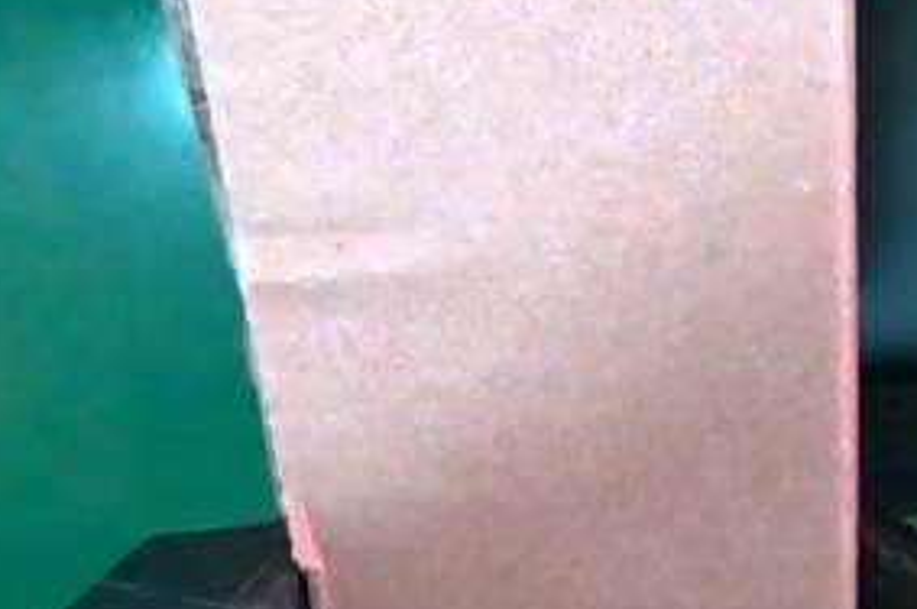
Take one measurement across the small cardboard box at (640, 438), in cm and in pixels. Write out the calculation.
Physical span ≈ 5.4 cm
Edges: (280, 497), (856, 404)
Apparent span = √((856 - 280)² + (497 - 404)²) = 583 px
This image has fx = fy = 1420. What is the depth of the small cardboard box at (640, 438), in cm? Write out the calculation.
Depth = focal length · physical span / apparent span = 1420 · 5.4 / 583 = 13.2 cm
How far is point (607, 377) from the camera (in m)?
0.13
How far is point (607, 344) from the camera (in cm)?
12.5
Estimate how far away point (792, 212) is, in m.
0.12
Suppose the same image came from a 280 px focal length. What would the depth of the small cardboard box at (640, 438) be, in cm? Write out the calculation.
Depth = focal length · physical span / apparent span = 280 · 5.4 / 583 = 2.6 cm
